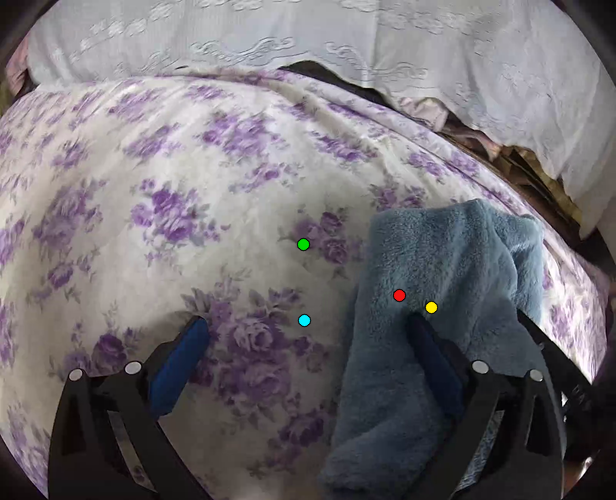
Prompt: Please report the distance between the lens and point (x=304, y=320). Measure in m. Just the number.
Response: 0.122

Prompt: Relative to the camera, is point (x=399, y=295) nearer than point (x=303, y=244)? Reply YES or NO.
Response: YES

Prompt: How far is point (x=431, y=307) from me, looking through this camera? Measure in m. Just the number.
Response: 0.101

